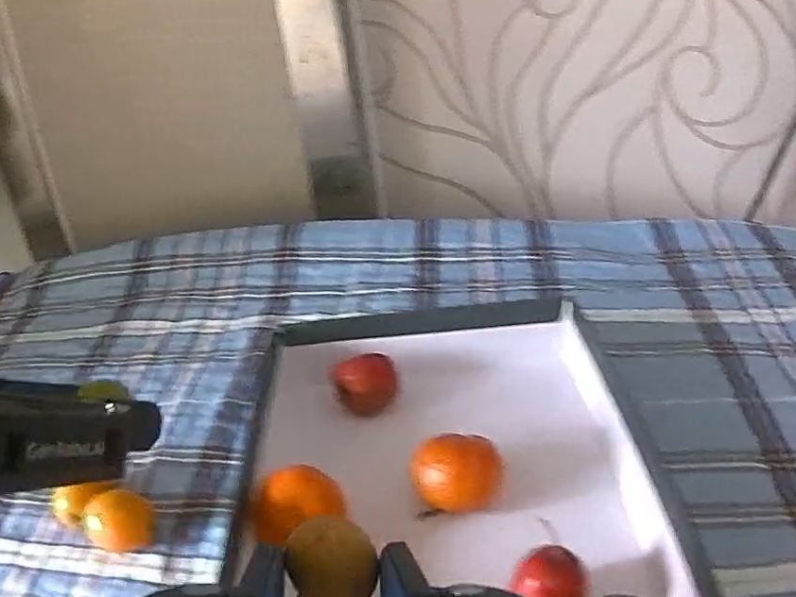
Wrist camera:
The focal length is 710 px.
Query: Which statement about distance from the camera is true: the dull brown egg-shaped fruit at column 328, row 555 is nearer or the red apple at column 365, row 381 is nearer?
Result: The dull brown egg-shaped fruit is nearer.
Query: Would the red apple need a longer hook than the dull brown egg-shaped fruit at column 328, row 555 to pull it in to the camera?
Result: Yes.
